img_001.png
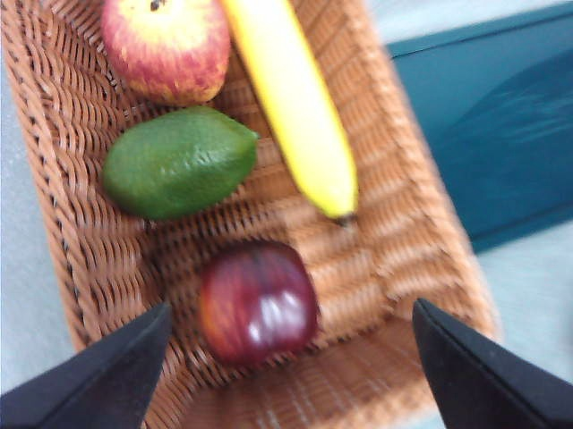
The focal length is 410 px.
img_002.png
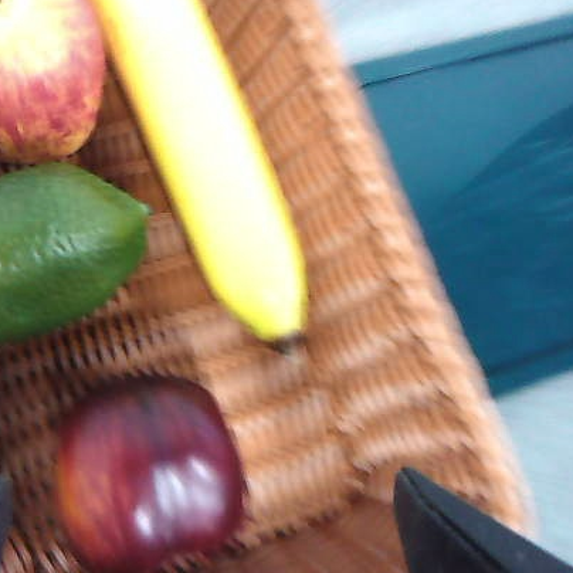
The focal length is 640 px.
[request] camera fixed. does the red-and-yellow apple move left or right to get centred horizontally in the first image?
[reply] Right.
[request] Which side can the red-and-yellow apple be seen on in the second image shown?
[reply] Left.
